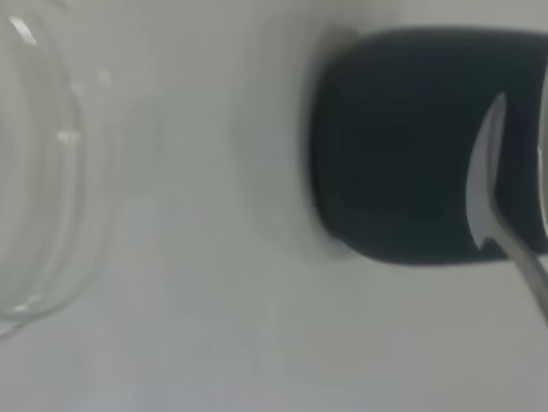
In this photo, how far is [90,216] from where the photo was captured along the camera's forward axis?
0.31 metres

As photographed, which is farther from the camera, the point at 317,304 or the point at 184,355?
the point at 317,304

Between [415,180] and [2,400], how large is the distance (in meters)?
0.18

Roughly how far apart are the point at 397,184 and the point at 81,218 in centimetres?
13.9

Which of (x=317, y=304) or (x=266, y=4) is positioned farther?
(x=317, y=304)

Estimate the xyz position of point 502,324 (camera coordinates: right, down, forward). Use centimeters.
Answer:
(14.5, 7.6, 69.9)

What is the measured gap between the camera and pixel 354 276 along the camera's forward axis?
476 millimetres

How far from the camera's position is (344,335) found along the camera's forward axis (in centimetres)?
46.9

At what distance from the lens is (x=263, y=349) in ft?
1.32

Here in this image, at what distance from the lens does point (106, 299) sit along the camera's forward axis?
31.6cm

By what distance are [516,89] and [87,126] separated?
0.16 m

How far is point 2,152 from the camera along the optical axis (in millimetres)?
276

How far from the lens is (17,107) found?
281mm

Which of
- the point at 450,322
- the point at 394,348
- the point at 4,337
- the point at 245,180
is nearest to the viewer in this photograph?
the point at 4,337

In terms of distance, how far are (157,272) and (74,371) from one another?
4.8 cm

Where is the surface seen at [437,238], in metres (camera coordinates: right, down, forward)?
(0.061, 0.012, 0.410)

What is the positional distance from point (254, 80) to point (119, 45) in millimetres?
81

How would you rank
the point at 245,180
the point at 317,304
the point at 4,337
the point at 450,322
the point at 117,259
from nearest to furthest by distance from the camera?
the point at 4,337 < the point at 117,259 < the point at 245,180 < the point at 317,304 < the point at 450,322

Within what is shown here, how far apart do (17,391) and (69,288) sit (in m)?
0.03

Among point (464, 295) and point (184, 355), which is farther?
point (464, 295)

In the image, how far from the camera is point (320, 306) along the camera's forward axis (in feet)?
1.46

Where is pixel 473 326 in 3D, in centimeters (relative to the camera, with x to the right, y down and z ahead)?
(11.7, 7.0, 64.1)

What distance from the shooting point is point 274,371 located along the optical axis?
41.1cm
